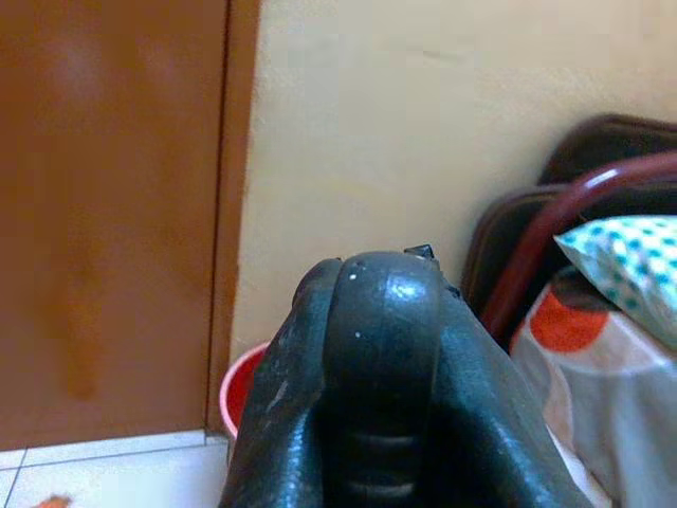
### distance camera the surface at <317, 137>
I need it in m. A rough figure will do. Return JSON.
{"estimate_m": 0.63}

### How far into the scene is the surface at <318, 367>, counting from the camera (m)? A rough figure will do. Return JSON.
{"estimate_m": 0.06}

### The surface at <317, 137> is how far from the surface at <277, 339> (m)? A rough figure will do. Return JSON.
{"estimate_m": 0.59}

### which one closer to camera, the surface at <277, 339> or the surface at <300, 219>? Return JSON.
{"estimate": "surface at <277, 339>"}

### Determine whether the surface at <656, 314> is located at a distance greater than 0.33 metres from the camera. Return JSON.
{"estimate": true}

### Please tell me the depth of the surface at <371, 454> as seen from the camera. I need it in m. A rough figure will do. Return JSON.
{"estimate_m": 0.06}

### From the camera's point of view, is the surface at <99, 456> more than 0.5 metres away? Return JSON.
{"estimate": true}

